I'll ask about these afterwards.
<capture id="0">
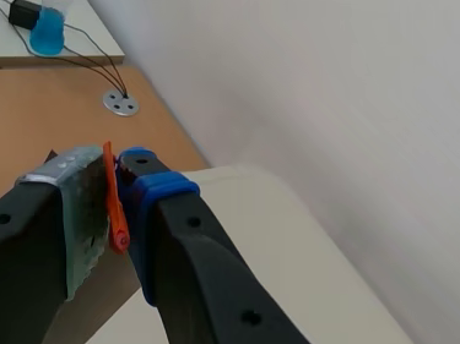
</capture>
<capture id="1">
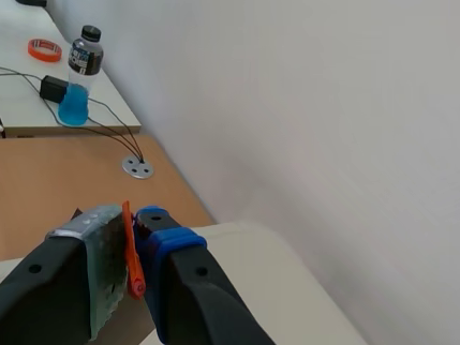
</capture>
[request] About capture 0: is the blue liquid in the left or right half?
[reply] Left
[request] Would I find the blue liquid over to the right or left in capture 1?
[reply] Left
